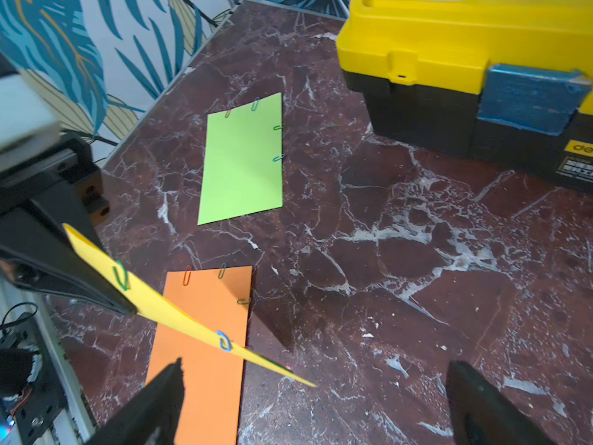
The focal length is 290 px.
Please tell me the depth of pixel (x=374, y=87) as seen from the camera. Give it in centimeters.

29.9 centimeters

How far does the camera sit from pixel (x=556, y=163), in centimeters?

27.3 centimeters

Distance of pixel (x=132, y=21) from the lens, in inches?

24.6 inches

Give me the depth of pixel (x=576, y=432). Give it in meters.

0.241 meters

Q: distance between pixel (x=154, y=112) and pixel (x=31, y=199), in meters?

0.544 meters

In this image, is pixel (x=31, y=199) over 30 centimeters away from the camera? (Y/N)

N

